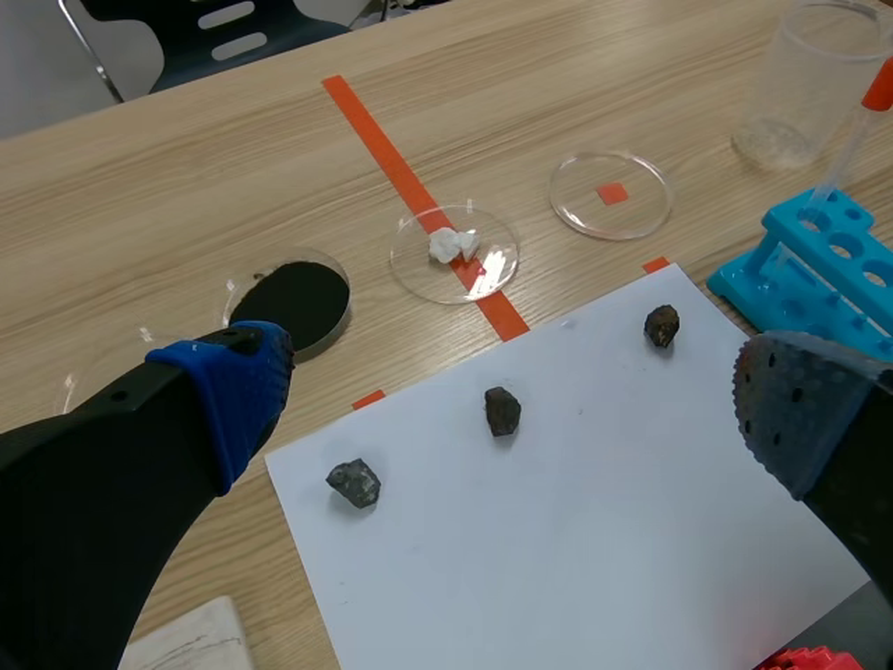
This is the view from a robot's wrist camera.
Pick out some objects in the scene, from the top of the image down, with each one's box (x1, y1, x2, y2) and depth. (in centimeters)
clear plastic beaker: [733, 0, 893, 169]; 34.8 cm
clear petri dish: [550, 151, 674, 240]; 41.6 cm
blue test tube rack: [707, 190, 893, 360]; 29.0 cm
clear petri dish: [391, 200, 519, 304]; 37.7 cm
white crumpled piece: [430, 228, 480, 264]; 37.8 cm
clear petri dish: [220, 248, 350, 363]; 37.2 cm
white paper sheet: [268, 267, 866, 670]; 30.0 cm
dark rock: [645, 304, 680, 348]; 33.3 cm
clear petri dish: [53, 327, 187, 415]; 35.5 cm
dark rock: [484, 387, 522, 437]; 30.7 cm
dark rock: [327, 459, 381, 509]; 29.2 cm

